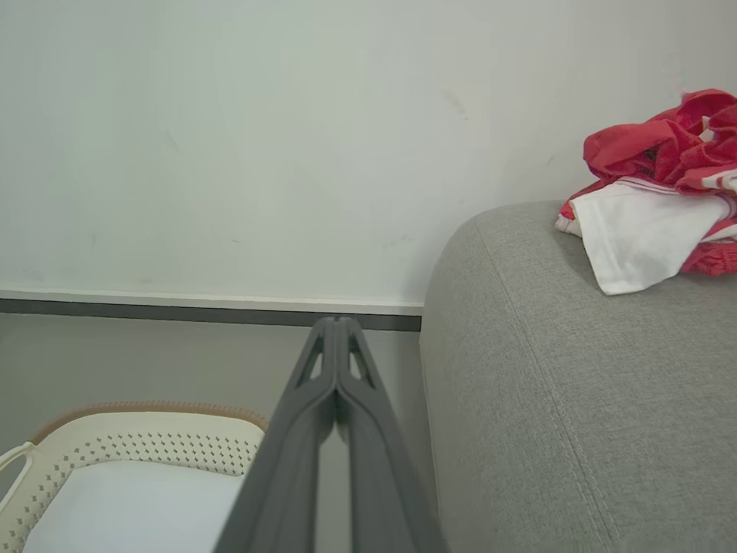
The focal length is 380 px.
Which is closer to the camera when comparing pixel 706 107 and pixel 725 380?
pixel 725 380

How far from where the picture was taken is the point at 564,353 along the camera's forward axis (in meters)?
0.277

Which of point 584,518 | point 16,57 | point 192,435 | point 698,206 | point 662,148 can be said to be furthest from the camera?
point 16,57

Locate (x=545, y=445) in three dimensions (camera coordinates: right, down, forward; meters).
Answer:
(0.113, 0.108, 0.238)

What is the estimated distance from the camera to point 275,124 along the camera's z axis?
571 mm

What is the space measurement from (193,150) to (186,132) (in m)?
0.027

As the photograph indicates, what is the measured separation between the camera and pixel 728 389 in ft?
0.740

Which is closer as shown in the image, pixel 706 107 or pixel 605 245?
pixel 605 245

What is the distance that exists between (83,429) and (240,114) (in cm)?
48.4

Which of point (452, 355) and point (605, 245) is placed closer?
point (605, 245)

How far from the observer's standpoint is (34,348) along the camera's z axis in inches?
27.35

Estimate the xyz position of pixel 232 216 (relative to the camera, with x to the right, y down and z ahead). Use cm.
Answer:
(-24.3, -10.7, 65.3)

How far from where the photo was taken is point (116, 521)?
389 mm

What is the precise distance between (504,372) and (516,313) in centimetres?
5.7

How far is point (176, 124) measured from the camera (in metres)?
0.570

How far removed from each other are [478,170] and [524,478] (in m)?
0.478

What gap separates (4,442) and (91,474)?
25.3 cm

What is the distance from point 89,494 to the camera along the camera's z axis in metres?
0.406

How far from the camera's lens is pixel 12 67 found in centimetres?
52.0

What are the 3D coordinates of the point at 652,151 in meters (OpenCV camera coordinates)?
(0.257, -0.113, 0.357)

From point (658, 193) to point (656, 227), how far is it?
61 millimetres

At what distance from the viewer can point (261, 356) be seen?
2.324 feet

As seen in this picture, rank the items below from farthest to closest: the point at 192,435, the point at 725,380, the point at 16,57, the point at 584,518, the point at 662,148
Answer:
the point at 16,57
the point at 192,435
the point at 662,148
the point at 725,380
the point at 584,518
